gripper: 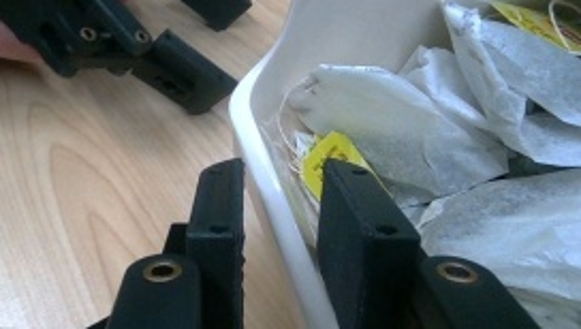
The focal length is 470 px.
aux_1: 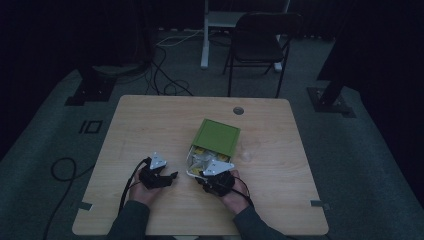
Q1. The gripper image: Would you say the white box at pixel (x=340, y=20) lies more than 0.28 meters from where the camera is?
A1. no

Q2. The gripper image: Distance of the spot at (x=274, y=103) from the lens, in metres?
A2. The spot at (x=274, y=103) sits about 0.128 meters away.

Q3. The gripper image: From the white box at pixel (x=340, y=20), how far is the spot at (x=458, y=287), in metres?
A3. Best guess: 0.085 meters.

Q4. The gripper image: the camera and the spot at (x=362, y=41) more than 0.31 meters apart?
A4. no

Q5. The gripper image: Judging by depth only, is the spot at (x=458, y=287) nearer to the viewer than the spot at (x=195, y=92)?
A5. yes

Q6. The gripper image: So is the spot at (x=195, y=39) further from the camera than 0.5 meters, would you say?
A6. no

